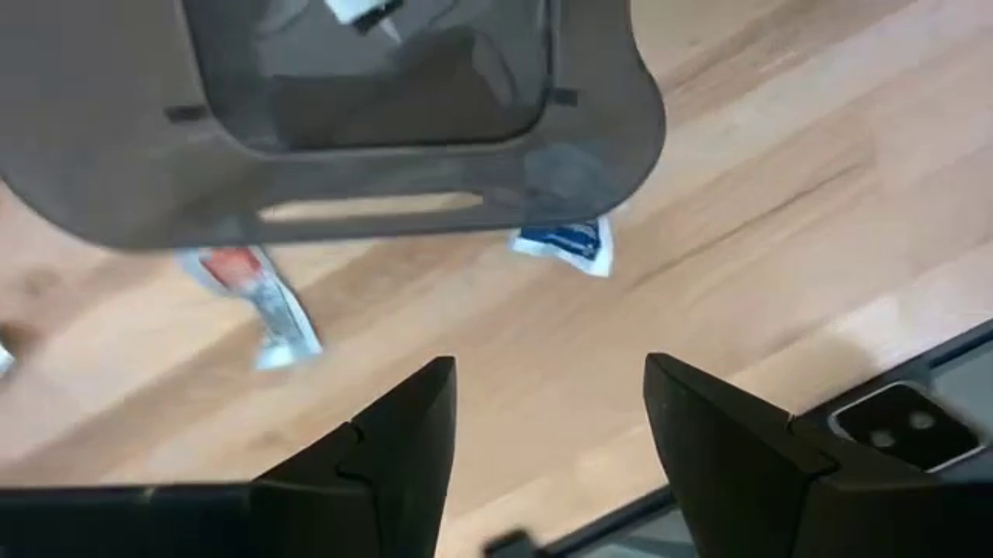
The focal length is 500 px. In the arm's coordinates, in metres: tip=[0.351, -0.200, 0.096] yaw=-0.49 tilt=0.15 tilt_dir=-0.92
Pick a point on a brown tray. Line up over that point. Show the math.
Brown tray: at (388, 126)
Where the gripper would land: (492, 233)
Offset right in the picture ≈ -0.036 m
Offset up in the picture ≈ 0.041 m
Picture right, in the arm's axes = (cos(yaw), sin(yaw)) = (cos(-0.49), sin(-0.49)) = (0.882, -0.471)
Picture up, in the arm's axes = (-sin(yaw), cos(yaw)) = (0.471, 0.882)
Move = offset right × picture right + offset up × picture up = -0.036 × (0.882, -0.471) + 0.041 × (0.471, 0.882) = (-0.012, 0.053) m
New position = tip + move = (0.351, -0.200) + (-0.012, 0.053) = (0.339, -0.147) m
Distance to move = √((-0.012)² + 0.053²) = 0.054 m
Already lined up (within 0.02 m)? 0.054 ≥ 0.02, so no
